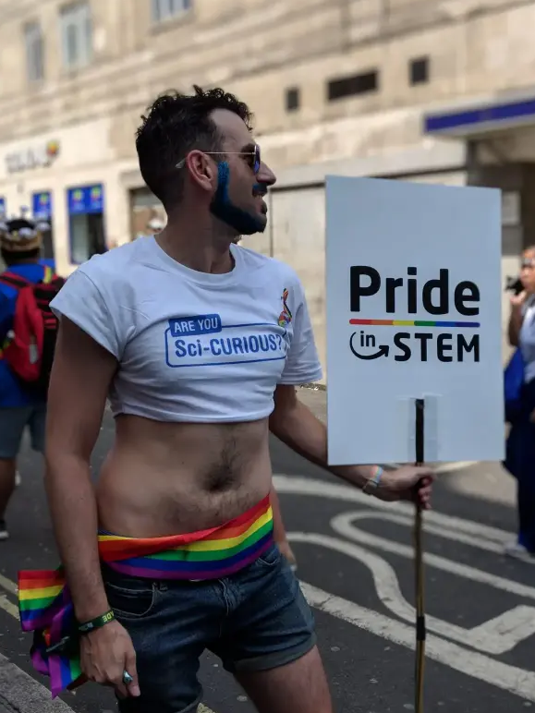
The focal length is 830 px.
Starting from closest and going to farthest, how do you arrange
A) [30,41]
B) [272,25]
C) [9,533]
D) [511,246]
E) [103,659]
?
[103,659], [9,533], [511,246], [272,25], [30,41]

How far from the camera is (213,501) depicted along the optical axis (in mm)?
1806

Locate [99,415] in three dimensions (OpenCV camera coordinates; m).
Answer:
(-0.35, 0.12, 1.74)

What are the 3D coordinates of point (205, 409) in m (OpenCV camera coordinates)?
(-0.13, 0.11, 1.76)

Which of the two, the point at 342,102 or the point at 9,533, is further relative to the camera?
the point at 342,102

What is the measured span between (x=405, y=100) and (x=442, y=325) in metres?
9.97

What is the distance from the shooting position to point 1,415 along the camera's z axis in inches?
186

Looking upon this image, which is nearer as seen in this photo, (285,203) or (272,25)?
(285,203)

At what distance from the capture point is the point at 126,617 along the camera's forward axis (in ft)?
5.79

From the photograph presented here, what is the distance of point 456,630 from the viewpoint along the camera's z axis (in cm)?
373

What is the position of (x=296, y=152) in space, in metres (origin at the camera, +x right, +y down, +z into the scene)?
(0.43, -3.07, 12.47)

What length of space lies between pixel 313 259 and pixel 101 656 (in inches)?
52.9

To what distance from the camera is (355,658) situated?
345 centimetres

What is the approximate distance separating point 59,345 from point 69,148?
17778 millimetres

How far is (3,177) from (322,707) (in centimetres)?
2166

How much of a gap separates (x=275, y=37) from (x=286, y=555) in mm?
11780

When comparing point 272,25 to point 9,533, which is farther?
point 272,25

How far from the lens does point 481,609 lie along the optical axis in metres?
3.95

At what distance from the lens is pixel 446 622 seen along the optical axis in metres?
3.81

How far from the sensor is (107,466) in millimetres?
1814

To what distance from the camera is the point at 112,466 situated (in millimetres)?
1796

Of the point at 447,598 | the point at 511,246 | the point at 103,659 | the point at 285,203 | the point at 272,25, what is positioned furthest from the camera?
the point at 272,25

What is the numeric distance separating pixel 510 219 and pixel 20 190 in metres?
14.1
